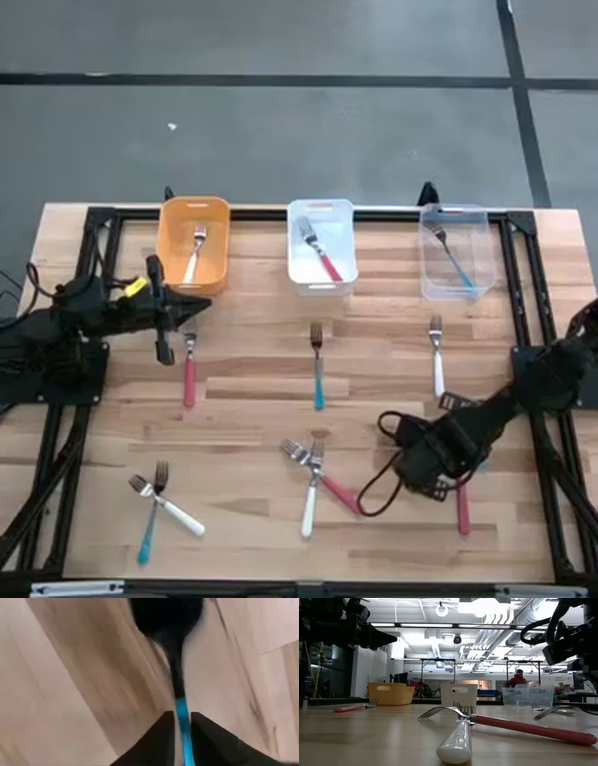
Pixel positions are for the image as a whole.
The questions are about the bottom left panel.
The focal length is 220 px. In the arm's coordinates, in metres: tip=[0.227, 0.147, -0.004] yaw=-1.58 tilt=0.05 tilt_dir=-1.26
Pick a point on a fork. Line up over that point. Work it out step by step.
Fork: pixel (178, 661)
Where the gripper would land: (182, 712)
Gap right in the picture ≈ -0.003 m
Gap up in the picture ≈ 0.029 m
Picture right, in the arm's axes = (cos(yaw), sin(yaw)) = (cos(-1.58), sin(-1.58)) = (-0.009, -1.000)
Picture up, in the arm's axes = (-sin(yaw), cos(yaw)) = (1.000, -0.009)
Move = gap right * picture right + gap up * picture up = -0.003 * (-0.009, -1.000) + 0.029 * (1.000, -0.009) = (0.029, 0.003) m
Goal = tip + move = (0.227, 0.147) + (0.029, 0.003) = (0.256, 0.150) m
Length of the move = sqrt(0.029^2 + 0.003^2) = 0.029 m
Lined up before moving (within 0.02 m)? 0.029 >= 0.02, so no
